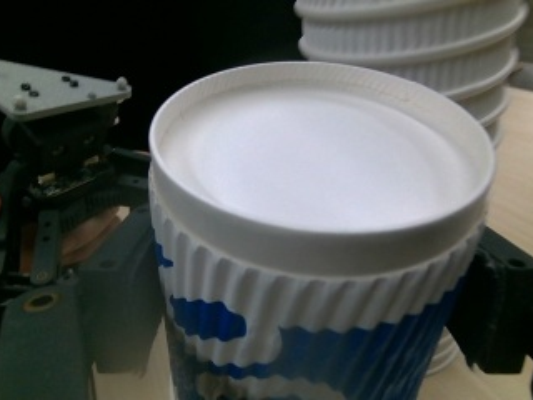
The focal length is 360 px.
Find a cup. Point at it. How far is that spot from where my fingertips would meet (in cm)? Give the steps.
Where the fingertips would meet: pixel (291, 220), depth ≈ 11.2 cm
Cup: pixel (323, 162), depth ≈ 6.7 cm
Forward = object depth - fingertip depth = 6.7 - 11.2 = -4.5 cm
Right of the fingertips ≈ 0.2 cm
Down from the fingertips ≈ -1.3 cm
Distance = sqrt(forward^2 + right^2 + down^2) = sqrt((-4.5)^2 + 0.2^2 + (-1.3)^2) = 4.7 cm
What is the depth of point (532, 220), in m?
0.300
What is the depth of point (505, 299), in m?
0.069
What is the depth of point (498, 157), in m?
0.377
